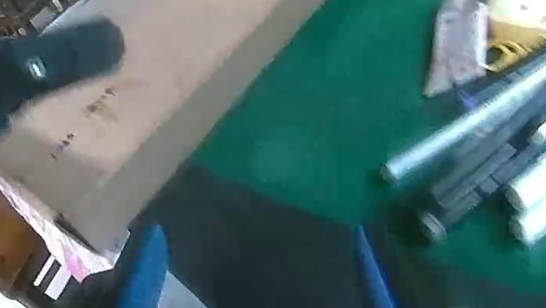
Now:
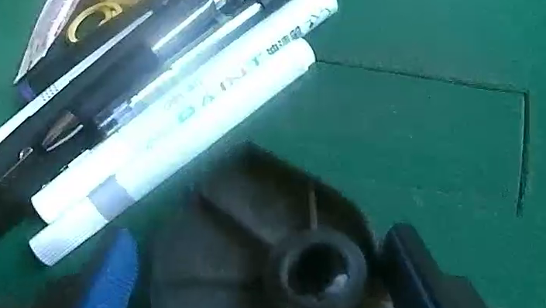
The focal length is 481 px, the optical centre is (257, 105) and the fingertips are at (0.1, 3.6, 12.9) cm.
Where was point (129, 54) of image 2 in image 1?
out of view
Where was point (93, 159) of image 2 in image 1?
out of view
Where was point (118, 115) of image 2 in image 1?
out of view
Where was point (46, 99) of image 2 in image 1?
[499, 108]
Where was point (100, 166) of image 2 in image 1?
out of view
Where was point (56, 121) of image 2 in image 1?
[531, 124]
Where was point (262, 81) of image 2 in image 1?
out of view
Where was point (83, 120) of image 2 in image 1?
out of view
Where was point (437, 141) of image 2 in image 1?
out of view
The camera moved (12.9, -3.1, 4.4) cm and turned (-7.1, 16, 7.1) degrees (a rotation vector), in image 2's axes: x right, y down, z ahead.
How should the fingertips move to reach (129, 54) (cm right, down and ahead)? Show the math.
In image 1: out of view, so can't triangulate
Depth by eye: about 16.4 cm
Right of the camera = (x - centre x) * depth / focal length = (129 - 257) * 16.4 / 481 = -4.4 cm
Down from the camera = (y - centre y) * depth / focal length = (54 - 105) * 16.4 / 481 = -1.7 cm
Offset = (right, down, depth) - fingertips = (-4.4, -1.7, 16.4) - (0.1, 3.6, 12.9) = (-4.5, -5.3, 3.5) cm
Between the fingers? no
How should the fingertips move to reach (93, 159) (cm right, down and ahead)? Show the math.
In image 1: out of view, so can't triangulate
Depth by eye: about 15.3 cm
Right of the camera: about -5.5 cm
Down from the camera: about 1.8 cm
Offset = (right, down, depth) - fingertips = (-5.5, 1.8, 15.3) - (0.1, 3.6, 12.9) = (-5.6, -1.8, 2.4) cm
Between the fingers? no
